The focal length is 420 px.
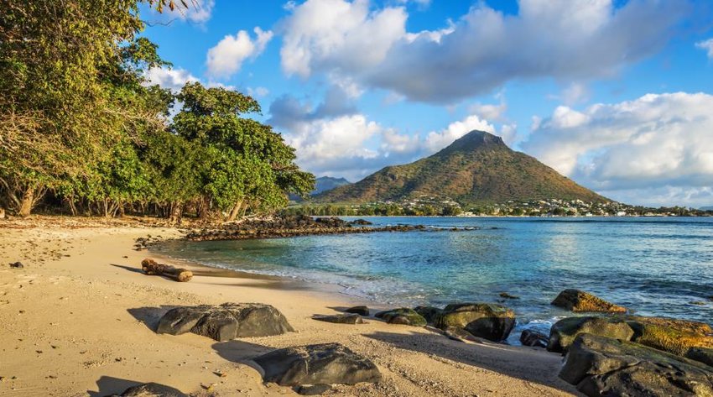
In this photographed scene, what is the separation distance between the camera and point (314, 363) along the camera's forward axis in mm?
5625

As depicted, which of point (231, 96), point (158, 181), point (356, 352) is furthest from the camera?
point (231, 96)

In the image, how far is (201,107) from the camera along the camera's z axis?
50.0 meters

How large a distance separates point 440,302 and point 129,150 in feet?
102

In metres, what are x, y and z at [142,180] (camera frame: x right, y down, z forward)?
(-18.35, -1.58, 36.28)

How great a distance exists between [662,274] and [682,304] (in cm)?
887

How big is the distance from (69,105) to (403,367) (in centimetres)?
912

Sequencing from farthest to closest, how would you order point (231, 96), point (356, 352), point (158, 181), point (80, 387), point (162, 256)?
1. point (231, 96)
2. point (158, 181)
3. point (162, 256)
4. point (356, 352)
5. point (80, 387)

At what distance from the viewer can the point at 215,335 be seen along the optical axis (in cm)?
715

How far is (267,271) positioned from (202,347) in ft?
45.6

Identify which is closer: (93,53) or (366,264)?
(93,53)

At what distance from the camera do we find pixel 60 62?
8625 millimetres

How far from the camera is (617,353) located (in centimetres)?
656

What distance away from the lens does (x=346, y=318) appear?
31.7 ft

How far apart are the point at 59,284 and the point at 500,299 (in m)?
13.4

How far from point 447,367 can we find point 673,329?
20.7ft

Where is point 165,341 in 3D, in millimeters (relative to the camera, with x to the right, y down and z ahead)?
(-3121, 2332, 6930)

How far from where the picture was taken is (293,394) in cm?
521

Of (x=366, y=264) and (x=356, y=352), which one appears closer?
(x=356, y=352)

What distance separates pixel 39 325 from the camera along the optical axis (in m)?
7.29

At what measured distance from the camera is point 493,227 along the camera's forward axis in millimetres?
78250

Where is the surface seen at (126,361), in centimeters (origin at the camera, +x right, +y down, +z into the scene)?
(-322, 228, 593)

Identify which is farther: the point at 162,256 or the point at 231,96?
the point at 231,96
